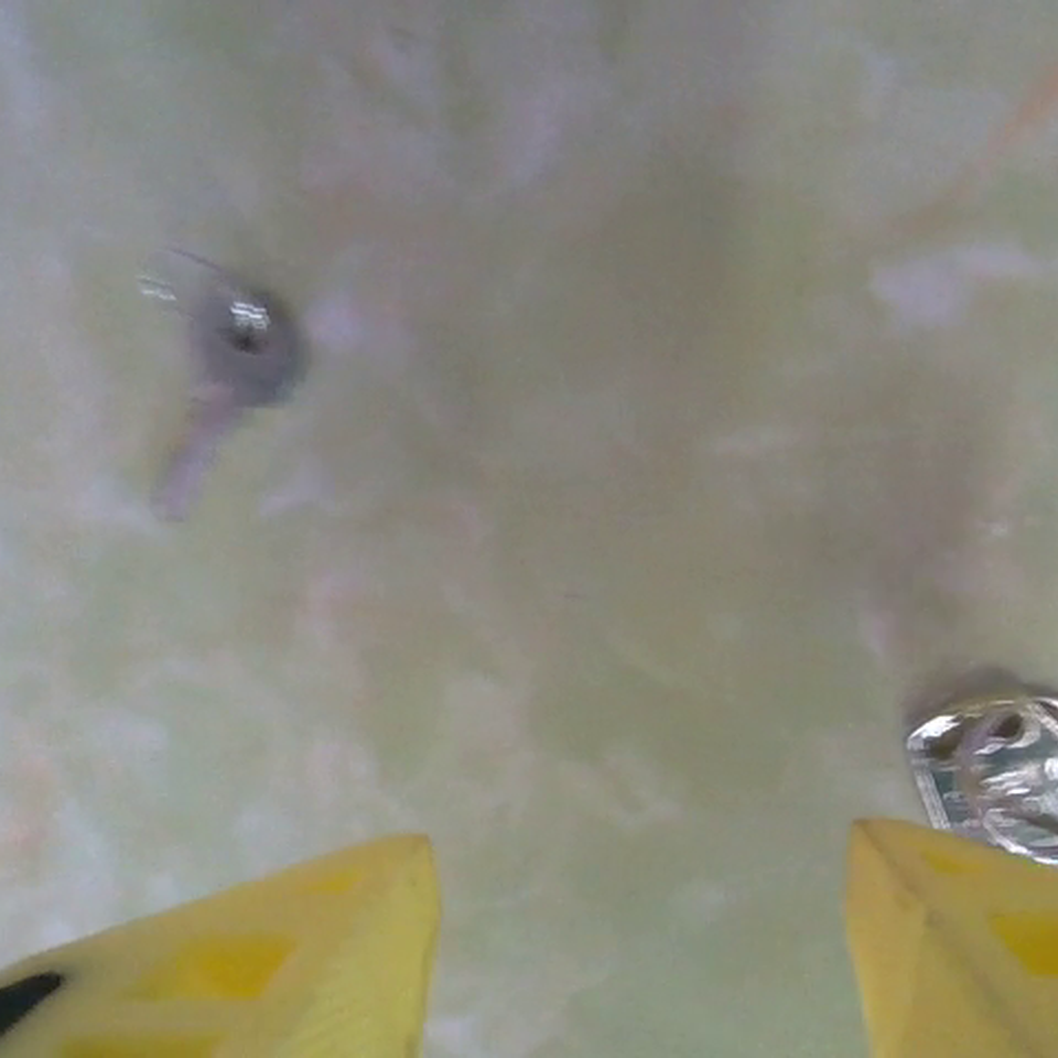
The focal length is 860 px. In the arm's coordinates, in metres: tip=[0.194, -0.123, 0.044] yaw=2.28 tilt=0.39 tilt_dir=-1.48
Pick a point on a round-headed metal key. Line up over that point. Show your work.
Round-headed metal key: pixel (243, 331)
Going straight down, the gripper lands at: (716, 724)
Gap right in the image ≈ -0.075 m
Gap up in the image ≈ 0.059 m
Image right, in the arm's axes = (cos(yaw), sin(yaw)) = (cos(2.28), sin(2.28)) = (-0.651, 0.759)
Image up, in the arm's axes = (-sin(yaw), cos(yaw)) = (-0.759, -0.651)
Move = gap right · image right + gap up · image up = -0.075 · (-0.651, 0.759) + 0.059 · (-0.759, -0.651) = (0.004, -0.095) m
New position = tip + move = (0.194, -0.123) + (0.004, -0.095) = (0.198, -0.218) m
Length of the move = √(0.004² + (-0.095)²) = 0.095 m
Lined up to begin with (within 0.02 m)? 0.095 ≥ 0.02, so no
